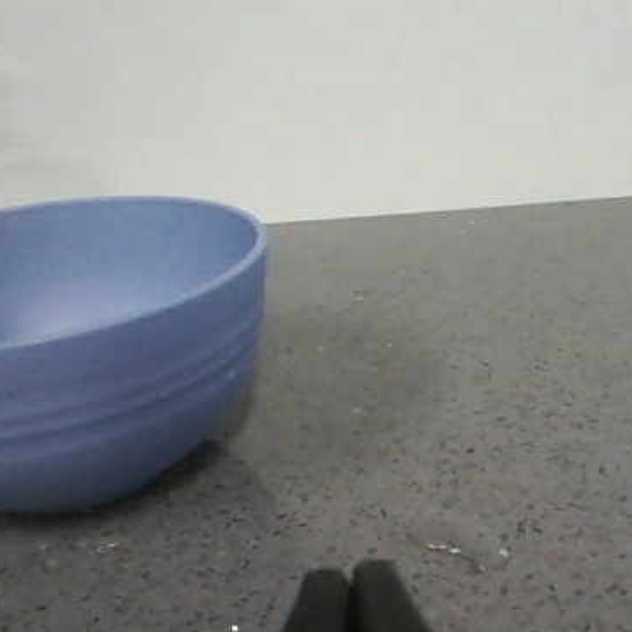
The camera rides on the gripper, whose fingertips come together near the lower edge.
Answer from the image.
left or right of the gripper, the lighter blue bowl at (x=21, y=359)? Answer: Left
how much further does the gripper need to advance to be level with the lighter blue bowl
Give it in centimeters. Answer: 10 centimetres
